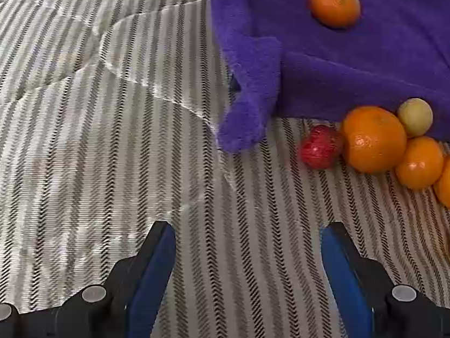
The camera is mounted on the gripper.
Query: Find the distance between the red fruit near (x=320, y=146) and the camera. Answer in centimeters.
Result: I'd say 17.1 cm.
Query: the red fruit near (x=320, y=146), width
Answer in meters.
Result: That'd be about 0.023 m.
